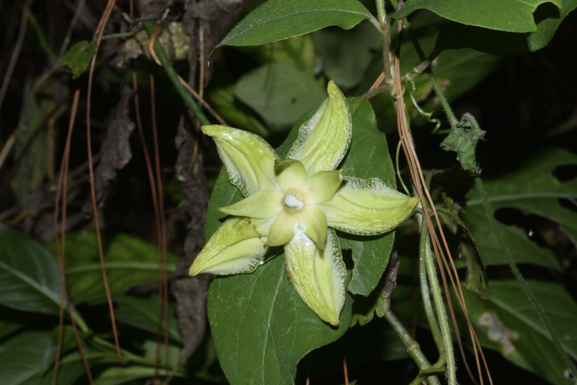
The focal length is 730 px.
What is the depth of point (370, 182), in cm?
16.9
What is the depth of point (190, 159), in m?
0.251
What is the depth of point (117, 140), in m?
0.250
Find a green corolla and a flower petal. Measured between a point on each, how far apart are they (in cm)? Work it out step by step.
Green corolla: at (299, 207), depth ≈ 17.4 cm
Flower petal: at (367, 206), depth ≈ 17.0 cm
Offset across the image ≈ 1.6 cm
Depth offset = 17.4 - 17.0 = 0.4 cm
Distance = √(offset across the image² + depth offset²) = √(1.6² + 0.4²) = 1.6 cm
